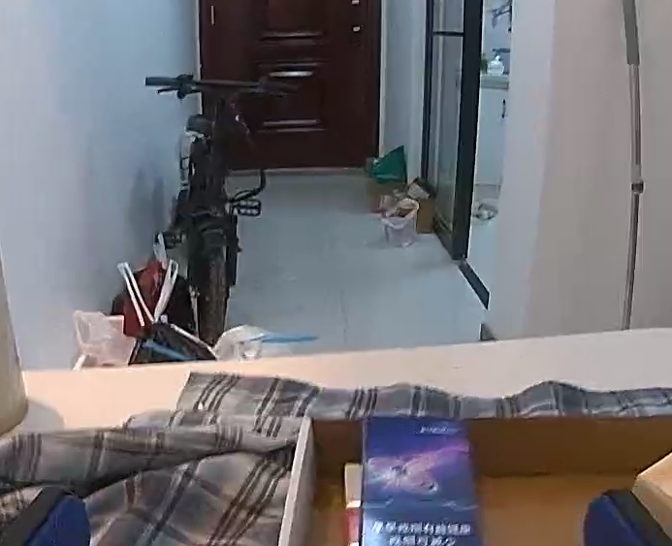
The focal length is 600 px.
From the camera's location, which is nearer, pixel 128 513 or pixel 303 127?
pixel 128 513

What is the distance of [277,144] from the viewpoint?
404.0 cm

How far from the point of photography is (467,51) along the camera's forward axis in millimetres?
2315

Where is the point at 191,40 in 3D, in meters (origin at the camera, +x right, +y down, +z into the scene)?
(-0.910, -1.488, 3.513)

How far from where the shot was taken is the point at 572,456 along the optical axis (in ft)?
0.972

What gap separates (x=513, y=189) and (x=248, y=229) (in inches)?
66.55

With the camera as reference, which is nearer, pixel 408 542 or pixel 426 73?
pixel 408 542

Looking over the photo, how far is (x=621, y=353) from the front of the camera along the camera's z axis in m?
0.450

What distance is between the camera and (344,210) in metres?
3.315

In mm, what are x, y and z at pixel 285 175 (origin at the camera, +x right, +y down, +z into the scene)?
(-346, -676, 4065)

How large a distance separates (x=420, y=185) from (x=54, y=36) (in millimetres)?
2058

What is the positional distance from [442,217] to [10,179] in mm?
2067

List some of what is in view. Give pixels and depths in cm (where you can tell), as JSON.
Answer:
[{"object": "long-handled mop", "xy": [636, 131], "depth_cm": 137.2}, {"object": "bicycle", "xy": [211, 194]}]

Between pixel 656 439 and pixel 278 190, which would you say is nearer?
pixel 656 439

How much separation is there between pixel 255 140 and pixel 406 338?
244.8 cm

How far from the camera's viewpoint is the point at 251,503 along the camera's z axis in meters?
0.293

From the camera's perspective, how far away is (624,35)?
130.5cm

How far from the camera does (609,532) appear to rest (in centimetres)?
9.1
